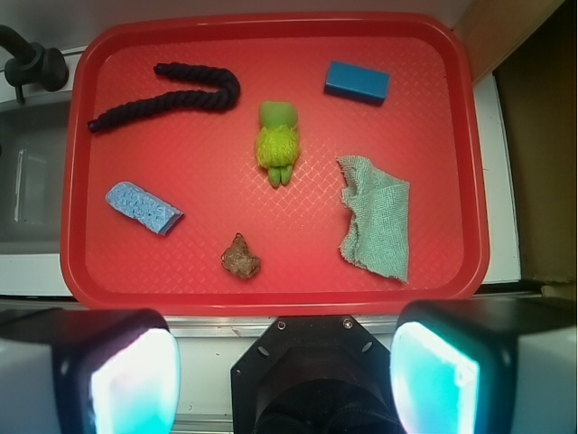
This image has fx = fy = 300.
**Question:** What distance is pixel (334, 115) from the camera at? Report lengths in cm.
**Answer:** about 30.4 cm

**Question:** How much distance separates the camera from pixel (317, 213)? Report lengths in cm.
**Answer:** about 29.4 cm

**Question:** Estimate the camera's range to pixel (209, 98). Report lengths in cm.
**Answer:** about 30.2 cm

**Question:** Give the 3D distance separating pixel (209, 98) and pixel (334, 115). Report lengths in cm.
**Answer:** about 13.0 cm

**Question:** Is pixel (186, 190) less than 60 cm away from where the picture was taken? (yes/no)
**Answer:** yes

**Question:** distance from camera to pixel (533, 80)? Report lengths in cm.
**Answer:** about 25.5 cm

